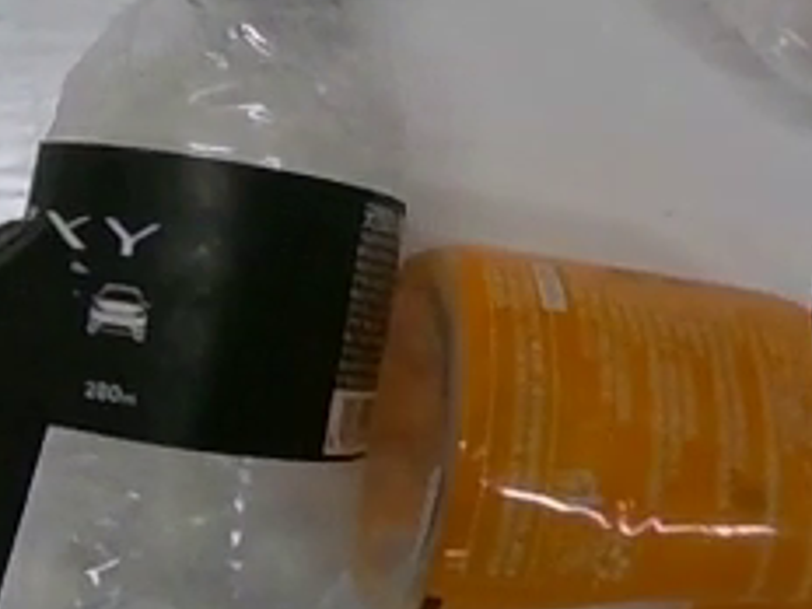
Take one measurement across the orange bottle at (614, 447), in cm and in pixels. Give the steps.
Real size ≈ 5.2 cm
Opposite edges: (607, 605), (622, 269)
Size in the image = sqrt((622 - 607)^2 + (605 - 269)^2) = 336 px
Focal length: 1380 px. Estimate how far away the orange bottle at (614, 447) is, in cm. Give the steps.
Depth = focal length * real size / size in the image = 1380 * 5.2 / 336 = 21.4 cm
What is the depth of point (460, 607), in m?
0.203
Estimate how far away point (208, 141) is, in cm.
20.4
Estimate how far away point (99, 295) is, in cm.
20.1
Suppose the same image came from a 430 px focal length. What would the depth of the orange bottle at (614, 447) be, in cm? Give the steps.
Depth = focal length * real size / size in the image = 430 * 5.2 / 336 = 6.7 cm
